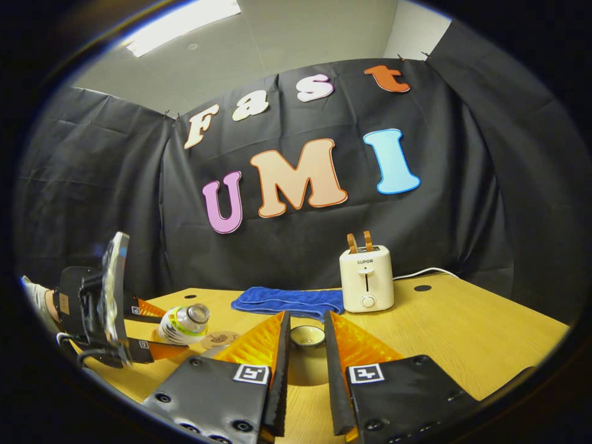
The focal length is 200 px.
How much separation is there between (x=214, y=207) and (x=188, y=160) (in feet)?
1.646

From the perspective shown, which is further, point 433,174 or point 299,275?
point 299,275

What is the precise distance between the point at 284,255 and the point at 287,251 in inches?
1.02

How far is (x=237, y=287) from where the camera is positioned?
2.855 ft

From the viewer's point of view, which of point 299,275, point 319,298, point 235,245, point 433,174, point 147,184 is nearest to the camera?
point 319,298

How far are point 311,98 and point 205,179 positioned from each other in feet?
2.570

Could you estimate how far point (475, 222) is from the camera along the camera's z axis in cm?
47.6

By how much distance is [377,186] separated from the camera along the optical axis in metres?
0.694

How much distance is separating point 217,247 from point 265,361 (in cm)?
93.2

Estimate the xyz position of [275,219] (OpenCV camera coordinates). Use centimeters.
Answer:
(-8.6, -1.1, 84.2)

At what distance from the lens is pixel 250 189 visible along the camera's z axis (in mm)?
900

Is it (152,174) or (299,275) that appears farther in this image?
(152,174)

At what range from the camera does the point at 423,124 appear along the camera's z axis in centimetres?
61.0

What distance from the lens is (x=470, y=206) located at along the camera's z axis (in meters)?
0.487

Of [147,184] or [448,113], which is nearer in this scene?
[448,113]

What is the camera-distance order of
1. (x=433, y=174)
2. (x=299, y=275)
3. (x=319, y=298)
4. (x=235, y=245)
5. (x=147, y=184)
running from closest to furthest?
(x=319, y=298)
(x=433, y=174)
(x=299, y=275)
(x=235, y=245)
(x=147, y=184)

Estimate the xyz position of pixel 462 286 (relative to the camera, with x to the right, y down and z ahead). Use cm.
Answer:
(46.7, 20.6, 38.3)

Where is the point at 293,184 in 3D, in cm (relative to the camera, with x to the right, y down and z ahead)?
(-1.3, -18.0, 82.4)

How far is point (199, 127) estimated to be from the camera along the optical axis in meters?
1.170

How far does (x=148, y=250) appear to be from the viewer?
0.937 m

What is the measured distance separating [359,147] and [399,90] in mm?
487

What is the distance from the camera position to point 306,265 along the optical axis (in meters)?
0.793

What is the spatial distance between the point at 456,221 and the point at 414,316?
0.434 m
